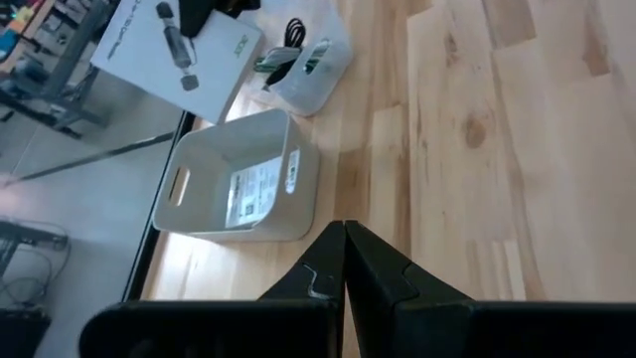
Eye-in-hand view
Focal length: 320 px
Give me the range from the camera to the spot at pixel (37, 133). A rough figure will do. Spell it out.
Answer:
One hundred fifty-five inches.
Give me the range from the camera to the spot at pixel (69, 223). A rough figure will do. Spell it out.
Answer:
One hundred six inches.
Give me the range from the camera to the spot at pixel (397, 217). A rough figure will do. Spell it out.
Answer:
Thirteen inches.
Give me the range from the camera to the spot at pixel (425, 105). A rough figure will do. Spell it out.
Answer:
Fourteen inches.
